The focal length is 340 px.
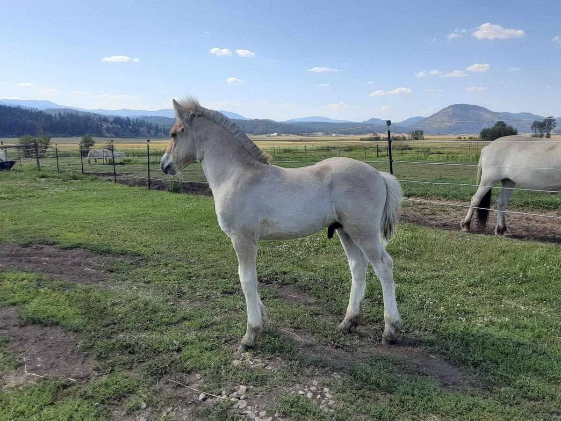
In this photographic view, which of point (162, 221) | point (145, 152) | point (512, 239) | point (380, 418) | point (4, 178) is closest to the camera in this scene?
point (380, 418)

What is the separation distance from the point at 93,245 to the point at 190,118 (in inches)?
182

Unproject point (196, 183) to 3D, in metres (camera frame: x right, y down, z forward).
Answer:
(-4.23, -1.38, 17.12)

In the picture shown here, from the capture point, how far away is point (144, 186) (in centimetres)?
1593

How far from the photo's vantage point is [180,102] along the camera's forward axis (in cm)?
420

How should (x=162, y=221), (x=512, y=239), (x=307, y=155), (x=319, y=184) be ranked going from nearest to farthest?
(x=319, y=184)
(x=512, y=239)
(x=162, y=221)
(x=307, y=155)

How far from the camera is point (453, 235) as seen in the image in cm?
711

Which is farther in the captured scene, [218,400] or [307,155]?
[307,155]

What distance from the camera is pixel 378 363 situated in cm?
341

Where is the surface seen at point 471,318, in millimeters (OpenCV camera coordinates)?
(2356, 1335, 4195)

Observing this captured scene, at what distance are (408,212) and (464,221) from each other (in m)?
1.93

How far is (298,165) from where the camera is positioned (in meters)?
24.5

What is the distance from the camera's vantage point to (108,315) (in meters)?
4.38

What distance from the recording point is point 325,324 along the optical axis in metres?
4.20

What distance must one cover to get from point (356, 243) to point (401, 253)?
2.98 m

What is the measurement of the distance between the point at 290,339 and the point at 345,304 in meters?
1.15

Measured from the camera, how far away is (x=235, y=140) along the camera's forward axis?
162 inches

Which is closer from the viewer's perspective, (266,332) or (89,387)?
(89,387)

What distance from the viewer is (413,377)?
319 cm

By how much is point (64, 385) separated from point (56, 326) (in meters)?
1.25

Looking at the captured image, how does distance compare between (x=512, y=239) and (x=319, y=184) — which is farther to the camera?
(x=512, y=239)

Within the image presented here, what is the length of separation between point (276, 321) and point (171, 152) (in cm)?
249

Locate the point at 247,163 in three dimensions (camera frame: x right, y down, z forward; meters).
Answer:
(-0.40, -0.56, 4.02)
